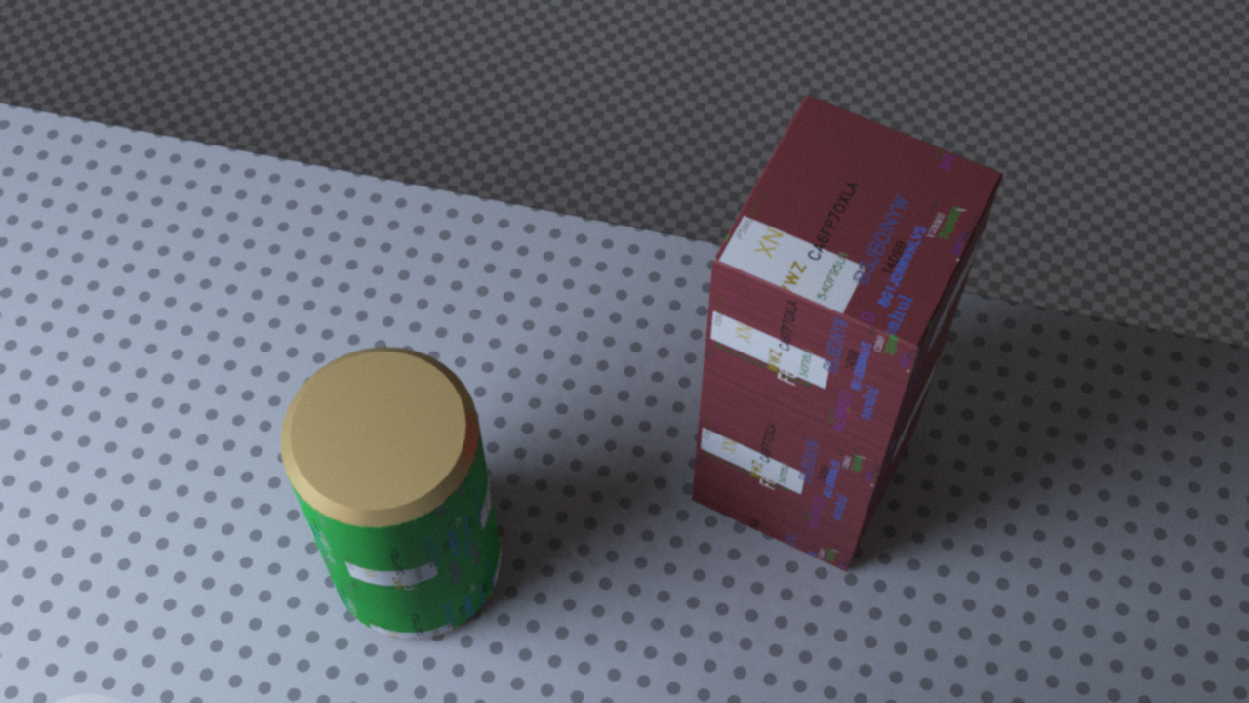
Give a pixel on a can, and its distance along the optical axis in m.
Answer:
[395,489], 0.560 m

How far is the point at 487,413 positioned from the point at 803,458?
15.6cm

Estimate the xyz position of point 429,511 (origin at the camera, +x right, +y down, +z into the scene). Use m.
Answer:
(-0.063, 0.052, 0.561)

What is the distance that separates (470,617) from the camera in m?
0.663

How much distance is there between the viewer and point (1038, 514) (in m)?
0.687

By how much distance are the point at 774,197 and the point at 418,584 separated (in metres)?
0.191

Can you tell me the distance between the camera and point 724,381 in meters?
0.588

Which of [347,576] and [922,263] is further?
[347,576]

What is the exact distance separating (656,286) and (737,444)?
0.425 feet

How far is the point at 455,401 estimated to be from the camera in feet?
1.885

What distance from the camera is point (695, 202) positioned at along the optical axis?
1628 mm

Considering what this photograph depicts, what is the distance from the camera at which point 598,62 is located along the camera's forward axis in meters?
1.705

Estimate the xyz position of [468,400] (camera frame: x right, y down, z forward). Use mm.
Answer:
(-52, 17, 578)

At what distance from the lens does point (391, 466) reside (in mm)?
564

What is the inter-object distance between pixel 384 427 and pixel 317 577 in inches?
5.08

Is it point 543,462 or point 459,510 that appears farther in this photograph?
point 543,462

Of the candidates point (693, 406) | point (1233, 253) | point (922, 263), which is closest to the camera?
point (922, 263)

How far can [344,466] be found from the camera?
1.849 ft
